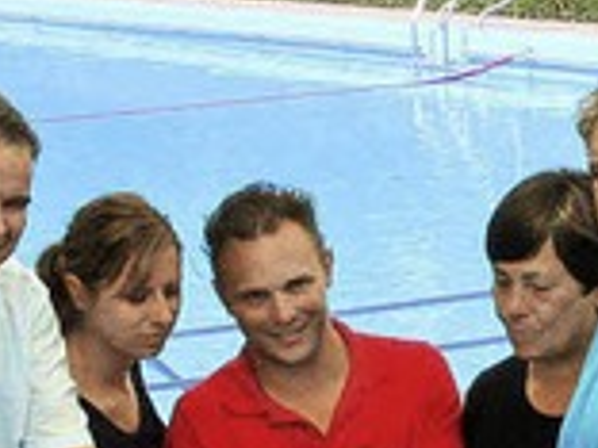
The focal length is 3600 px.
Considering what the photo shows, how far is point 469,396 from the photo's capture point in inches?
212

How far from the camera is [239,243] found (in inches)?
200

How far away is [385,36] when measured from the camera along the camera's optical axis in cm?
2858

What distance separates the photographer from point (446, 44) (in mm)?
27735

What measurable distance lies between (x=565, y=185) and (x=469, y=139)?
59.3ft

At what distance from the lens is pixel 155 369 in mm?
14230

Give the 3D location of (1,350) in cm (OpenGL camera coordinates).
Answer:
(-41, -17, -494)

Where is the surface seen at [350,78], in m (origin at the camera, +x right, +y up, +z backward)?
(0.39, 1.09, -26.99)

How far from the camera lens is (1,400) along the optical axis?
496 cm

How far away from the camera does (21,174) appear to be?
191 inches

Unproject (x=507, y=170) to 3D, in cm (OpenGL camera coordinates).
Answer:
(126, 32, -2180)

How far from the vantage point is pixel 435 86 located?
26.2 metres

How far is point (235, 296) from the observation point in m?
5.11
